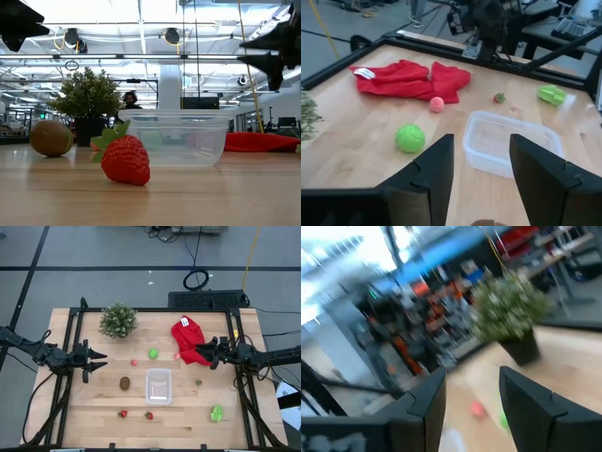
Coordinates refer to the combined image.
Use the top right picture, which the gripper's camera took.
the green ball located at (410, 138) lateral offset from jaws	Left by 0.10 m.
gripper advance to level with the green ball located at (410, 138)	0.23 m.
